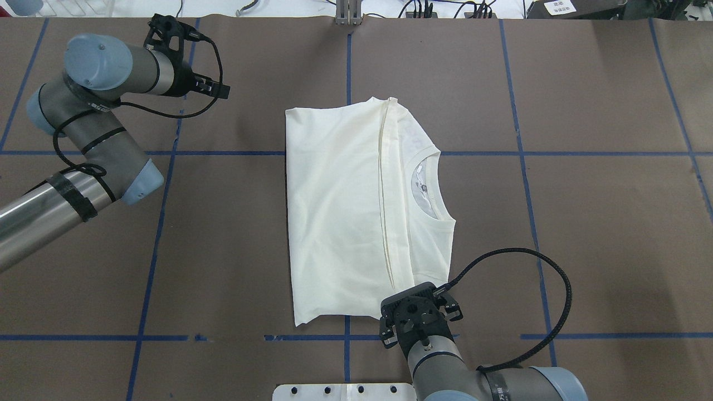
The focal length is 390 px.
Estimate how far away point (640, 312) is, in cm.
78.4
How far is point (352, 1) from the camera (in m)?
0.960
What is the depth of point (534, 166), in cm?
89.2
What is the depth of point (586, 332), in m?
0.766
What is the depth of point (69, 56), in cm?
54.1
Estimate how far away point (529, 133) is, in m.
0.925
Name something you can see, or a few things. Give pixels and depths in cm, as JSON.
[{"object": "cream long-sleeve cat shirt", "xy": [371, 227], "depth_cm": 82.6}, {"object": "grey metal clamp bracket", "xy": [348, 12], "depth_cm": 99.0}, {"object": "white wire rack", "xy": [50, 8], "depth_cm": 115.7}, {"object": "black cables bundle", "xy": [481, 9], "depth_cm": 112.5}]
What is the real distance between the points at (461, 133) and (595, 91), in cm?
36.7
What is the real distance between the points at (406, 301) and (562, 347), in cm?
41.1
